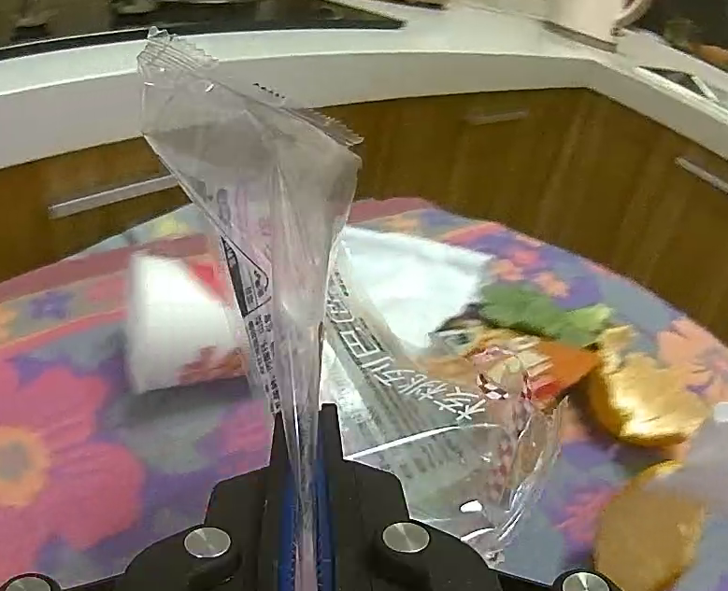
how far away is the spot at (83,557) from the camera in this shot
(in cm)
Approx. 19.9 cm
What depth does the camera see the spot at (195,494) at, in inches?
Approx. 9.3 in
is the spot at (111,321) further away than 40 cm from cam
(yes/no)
No
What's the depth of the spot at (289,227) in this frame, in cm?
Approx. 11.6 cm
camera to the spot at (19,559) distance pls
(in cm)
Approx. 18.8 cm
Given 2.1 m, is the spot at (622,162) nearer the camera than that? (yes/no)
Yes
